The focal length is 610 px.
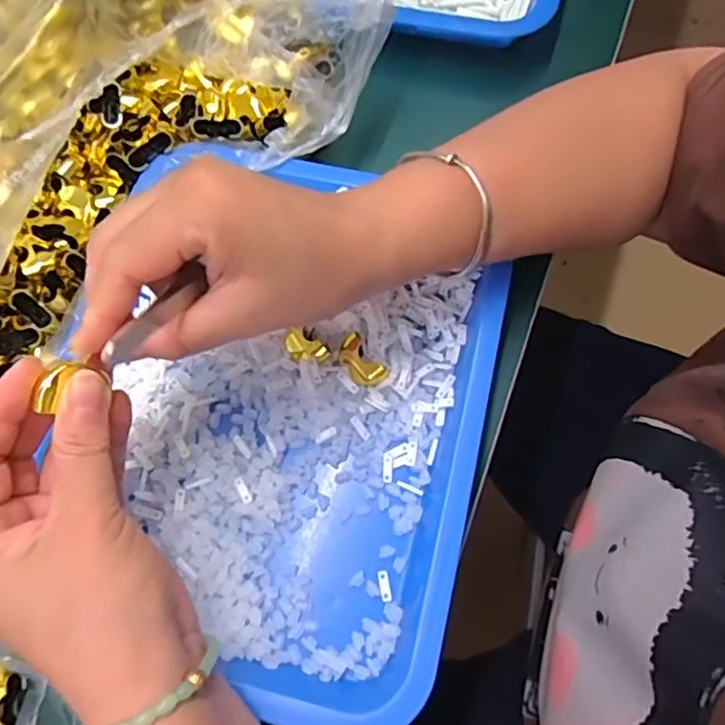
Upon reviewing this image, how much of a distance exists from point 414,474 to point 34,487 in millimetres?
176

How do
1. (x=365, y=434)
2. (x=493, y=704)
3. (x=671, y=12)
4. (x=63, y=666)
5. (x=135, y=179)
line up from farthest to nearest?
(x=671, y=12), (x=493, y=704), (x=135, y=179), (x=365, y=434), (x=63, y=666)

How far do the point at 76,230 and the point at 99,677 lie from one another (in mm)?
235

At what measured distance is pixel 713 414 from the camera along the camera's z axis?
0.30 m

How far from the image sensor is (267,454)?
0.32 meters

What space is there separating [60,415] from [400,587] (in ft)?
0.57

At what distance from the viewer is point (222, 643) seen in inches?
11.19

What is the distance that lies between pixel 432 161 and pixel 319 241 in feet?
0.27

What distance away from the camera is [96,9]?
0.34 metres

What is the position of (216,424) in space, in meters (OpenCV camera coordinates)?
(-0.080, 0.034, 0.334)

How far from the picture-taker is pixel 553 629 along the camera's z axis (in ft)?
1.05

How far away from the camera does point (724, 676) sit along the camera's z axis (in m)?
0.22

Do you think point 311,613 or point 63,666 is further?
point 311,613

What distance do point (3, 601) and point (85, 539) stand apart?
0.03m

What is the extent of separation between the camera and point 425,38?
410 mm

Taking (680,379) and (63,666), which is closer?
(63,666)

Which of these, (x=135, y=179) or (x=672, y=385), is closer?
(x=672, y=385)

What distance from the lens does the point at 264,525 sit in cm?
31.1

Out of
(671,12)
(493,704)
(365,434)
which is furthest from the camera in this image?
(671,12)

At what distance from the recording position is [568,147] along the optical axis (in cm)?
30.2

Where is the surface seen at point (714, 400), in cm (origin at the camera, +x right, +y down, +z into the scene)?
(17.4, 1.9, 30.3)

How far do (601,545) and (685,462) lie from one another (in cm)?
5.8

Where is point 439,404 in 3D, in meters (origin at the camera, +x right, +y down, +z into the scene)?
(0.041, 0.022, 0.324)
